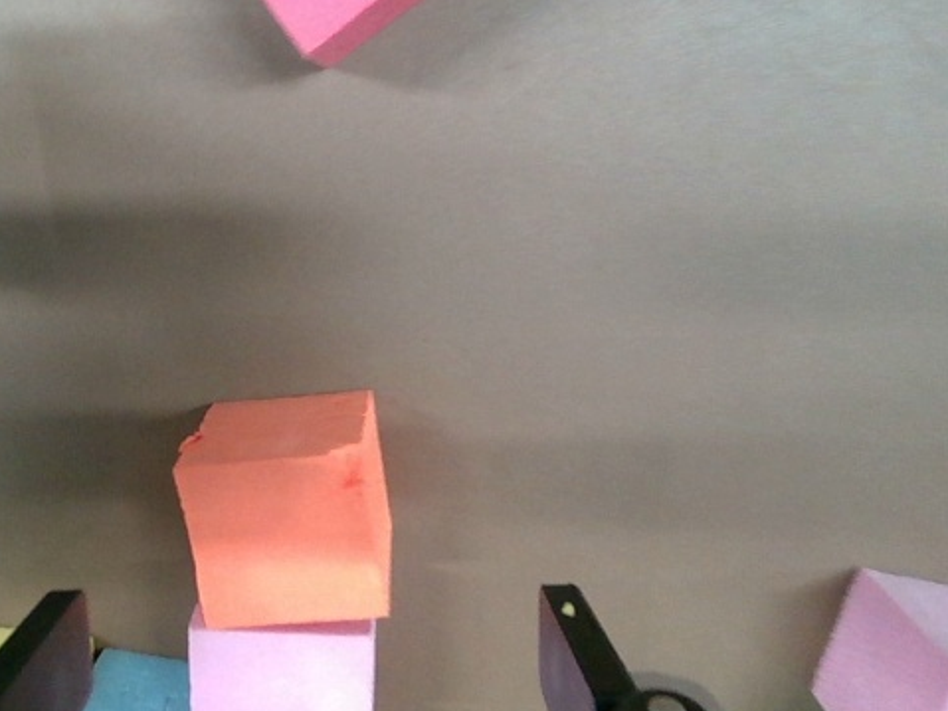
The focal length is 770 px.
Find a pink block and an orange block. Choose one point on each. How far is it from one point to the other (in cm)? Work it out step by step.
Pink block: pixel (282, 700), depth ≈ 25.7 cm
Orange block: pixel (282, 509), depth ≈ 23.7 cm
Difference in the image plane ≈ 7.0 cm
Depth difference = 25.7 − 23.7 = 2.0 cm
Total distance = √(difference in the image plane² + depth difference²) = √(7.0² + 2.0²) = 7.3 cm
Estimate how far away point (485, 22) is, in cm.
25.7
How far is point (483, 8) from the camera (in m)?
0.256
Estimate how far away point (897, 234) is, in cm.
26.6
